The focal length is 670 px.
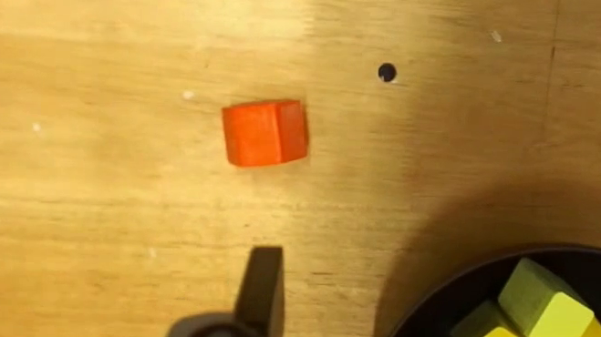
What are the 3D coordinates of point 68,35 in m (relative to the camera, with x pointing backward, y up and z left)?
(-0.357, 0.067, 0.117)

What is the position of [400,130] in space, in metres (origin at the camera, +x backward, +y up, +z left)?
(-0.341, 0.019, -0.051)

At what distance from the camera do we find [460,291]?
1.121ft

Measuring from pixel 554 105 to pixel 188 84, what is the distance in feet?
0.609

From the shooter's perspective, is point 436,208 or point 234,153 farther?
point 436,208

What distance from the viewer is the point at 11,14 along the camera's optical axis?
359 millimetres

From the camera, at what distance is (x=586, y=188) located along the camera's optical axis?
33.2cm

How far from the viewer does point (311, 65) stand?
342 millimetres

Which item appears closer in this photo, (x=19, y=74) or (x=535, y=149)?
(x=535, y=149)

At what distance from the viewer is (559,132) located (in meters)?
0.330

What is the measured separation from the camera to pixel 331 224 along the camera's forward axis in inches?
13.90

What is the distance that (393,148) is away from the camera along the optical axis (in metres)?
0.342

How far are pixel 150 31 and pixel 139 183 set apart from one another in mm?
79

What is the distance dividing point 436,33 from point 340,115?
0.062 metres

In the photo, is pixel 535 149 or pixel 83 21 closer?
pixel 535 149

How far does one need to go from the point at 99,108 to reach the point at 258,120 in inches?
3.85

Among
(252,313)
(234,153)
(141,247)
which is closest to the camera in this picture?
(252,313)

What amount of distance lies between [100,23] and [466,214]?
211 millimetres

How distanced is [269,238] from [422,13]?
14.0cm

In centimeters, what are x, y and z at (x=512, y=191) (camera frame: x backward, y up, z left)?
(-33.7, -1.2, -10.9)

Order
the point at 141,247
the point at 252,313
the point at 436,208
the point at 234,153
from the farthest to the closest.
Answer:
1. the point at 141,247
2. the point at 436,208
3. the point at 234,153
4. the point at 252,313

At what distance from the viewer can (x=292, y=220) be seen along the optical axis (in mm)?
356

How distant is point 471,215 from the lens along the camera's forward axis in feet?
1.123
